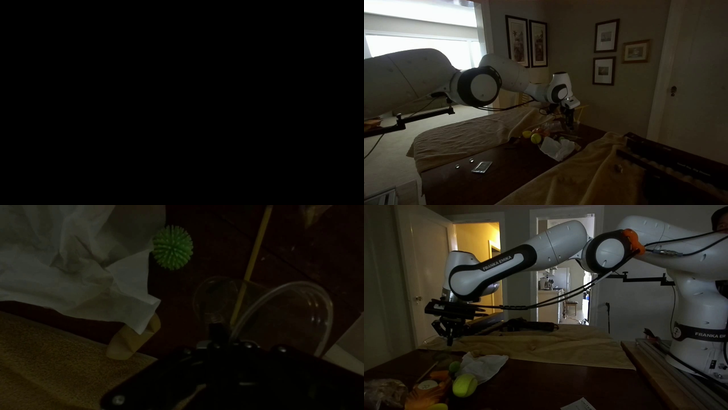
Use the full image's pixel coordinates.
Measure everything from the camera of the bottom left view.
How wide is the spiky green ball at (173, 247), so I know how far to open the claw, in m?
0.038 m
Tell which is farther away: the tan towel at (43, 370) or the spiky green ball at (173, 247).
the tan towel
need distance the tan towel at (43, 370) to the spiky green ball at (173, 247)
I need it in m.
0.195 m
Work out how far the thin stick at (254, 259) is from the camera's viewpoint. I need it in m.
0.239 m
